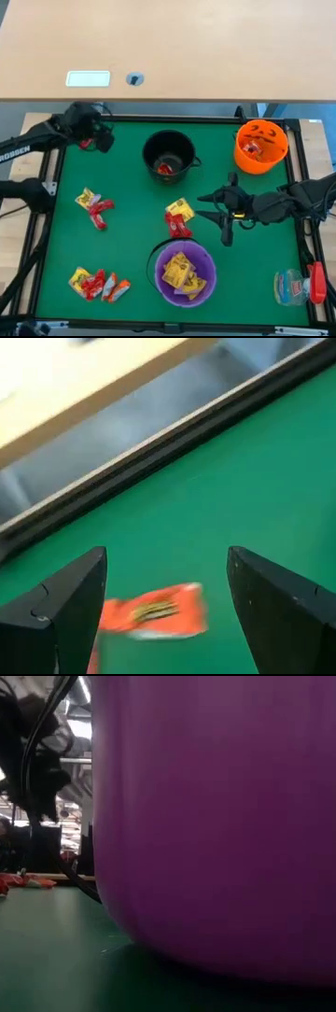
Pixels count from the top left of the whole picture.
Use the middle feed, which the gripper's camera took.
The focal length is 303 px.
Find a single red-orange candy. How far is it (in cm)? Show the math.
Pixel: (155, 611)
Edges: (147, 593), (156, 639)
Apparent size = √((156 - 147)² + (639 - 593)²) = 47 px
Real size ≈ 3.4 cm
Depth = focal length · real size / apparent size = 303 · 3.4 / 47 = 21.9 cm
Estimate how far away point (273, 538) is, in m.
0.24
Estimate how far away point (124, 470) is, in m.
0.29
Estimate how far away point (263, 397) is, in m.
0.29
